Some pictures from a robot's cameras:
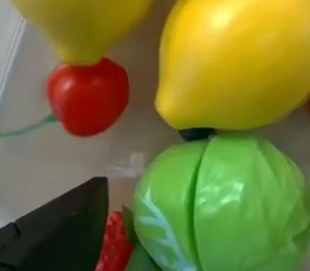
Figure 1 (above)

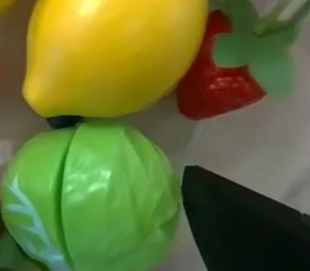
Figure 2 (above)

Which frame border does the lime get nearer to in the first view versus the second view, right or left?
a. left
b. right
b
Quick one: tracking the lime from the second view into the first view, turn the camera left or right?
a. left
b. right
b
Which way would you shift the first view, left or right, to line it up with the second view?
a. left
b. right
a
